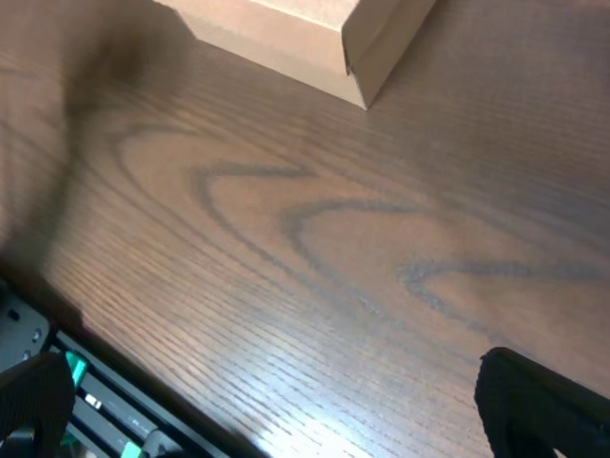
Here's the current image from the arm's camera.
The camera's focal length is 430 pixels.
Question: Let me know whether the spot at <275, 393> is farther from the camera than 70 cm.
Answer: No

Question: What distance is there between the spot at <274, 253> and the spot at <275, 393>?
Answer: 10.2 cm

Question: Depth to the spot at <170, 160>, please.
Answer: 38.5 cm

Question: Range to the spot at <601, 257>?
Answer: 27.6 cm

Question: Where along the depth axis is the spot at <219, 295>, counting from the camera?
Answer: 34.0 cm

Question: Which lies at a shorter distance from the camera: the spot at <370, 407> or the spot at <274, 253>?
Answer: The spot at <370, 407>

